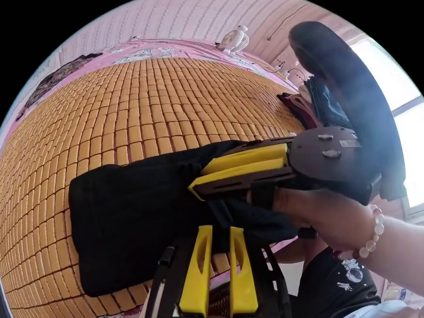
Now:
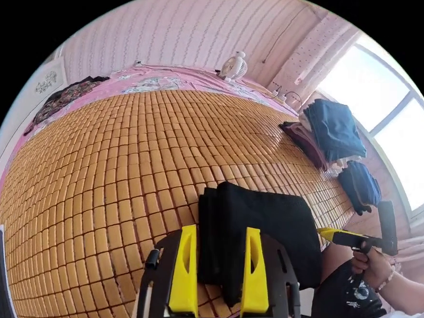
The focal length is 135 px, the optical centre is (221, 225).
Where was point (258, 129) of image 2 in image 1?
[252, 94]
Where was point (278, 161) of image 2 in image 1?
[271, 125]
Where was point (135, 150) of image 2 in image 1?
[115, 109]
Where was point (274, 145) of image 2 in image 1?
[269, 111]
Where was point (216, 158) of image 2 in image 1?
[199, 115]
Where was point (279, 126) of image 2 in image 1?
[277, 96]
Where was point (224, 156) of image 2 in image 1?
[208, 113]
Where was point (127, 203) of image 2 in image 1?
[97, 158]
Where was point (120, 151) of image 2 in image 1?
[100, 111]
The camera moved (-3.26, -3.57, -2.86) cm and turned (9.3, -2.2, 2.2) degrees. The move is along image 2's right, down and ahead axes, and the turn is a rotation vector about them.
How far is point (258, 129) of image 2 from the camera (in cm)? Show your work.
In image 1: (252, 94)
Lens distortion: too large to triangulate
Estimated depth ≈ 41.5 cm
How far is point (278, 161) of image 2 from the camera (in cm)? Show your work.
In image 1: (271, 125)
Lens distortion: too large to triangulate
Estimated depth ≈ 36.3 cm
